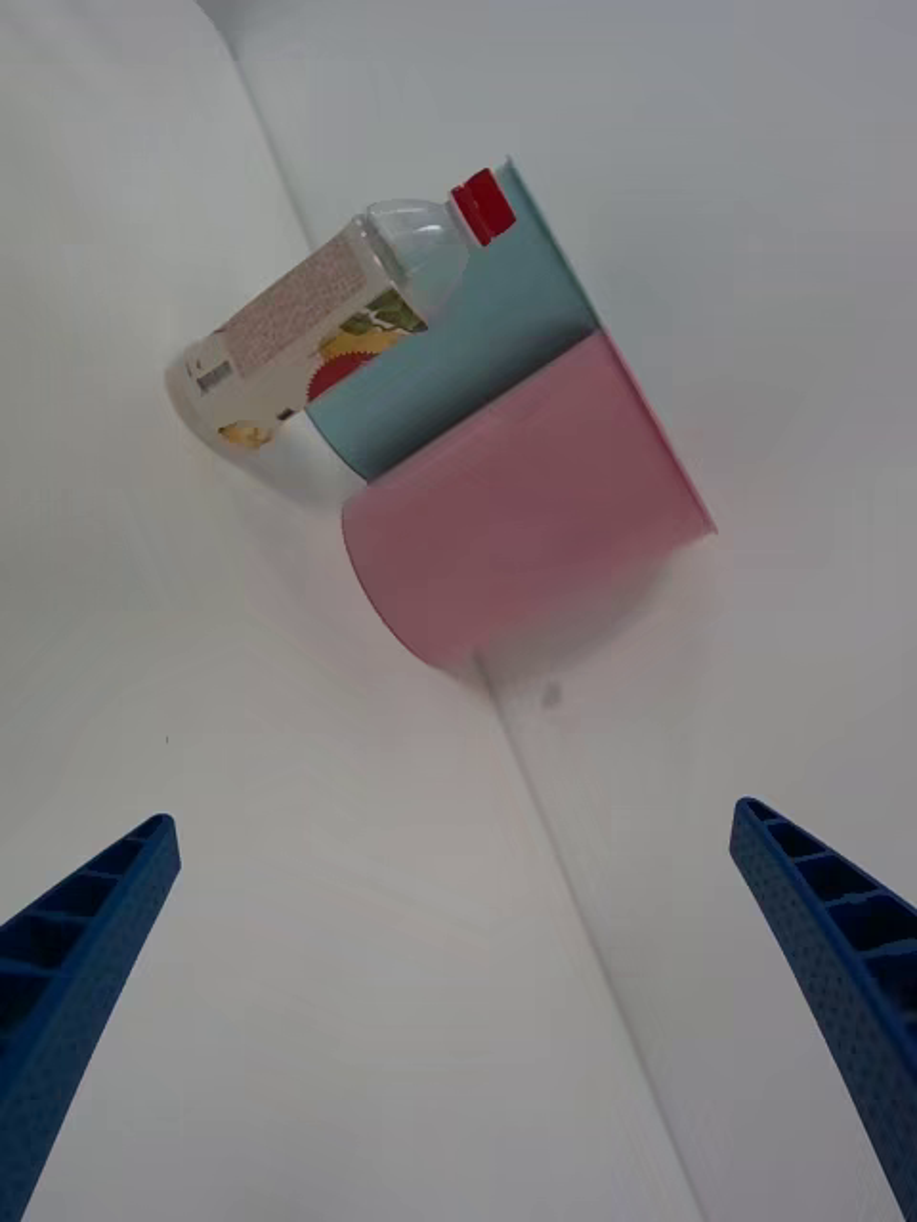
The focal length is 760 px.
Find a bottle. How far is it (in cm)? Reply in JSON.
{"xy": [383, 277], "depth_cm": 37.5}
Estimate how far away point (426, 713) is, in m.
0.509
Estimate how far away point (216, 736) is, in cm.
32.2
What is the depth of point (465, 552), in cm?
49.4
